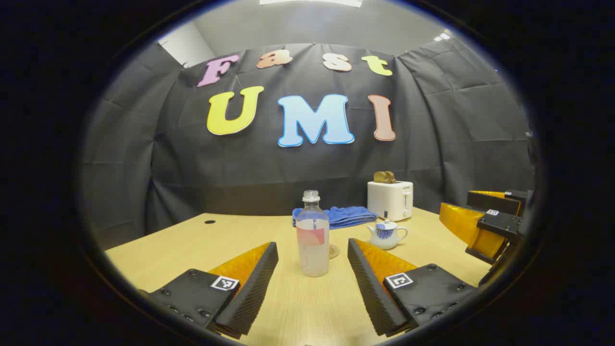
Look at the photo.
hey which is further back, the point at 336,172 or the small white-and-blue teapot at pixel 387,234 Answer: The farther one is the point at 336,172.
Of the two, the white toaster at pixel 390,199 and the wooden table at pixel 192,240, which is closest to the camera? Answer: The wooden table is in front.
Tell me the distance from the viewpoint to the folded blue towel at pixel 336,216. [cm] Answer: Its depth is about 58.9 centimeters.
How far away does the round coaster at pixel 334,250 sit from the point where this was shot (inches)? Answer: 14.5 inches.
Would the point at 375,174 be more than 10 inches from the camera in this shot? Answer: yes
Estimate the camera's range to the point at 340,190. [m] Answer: Around 0.717 meters.
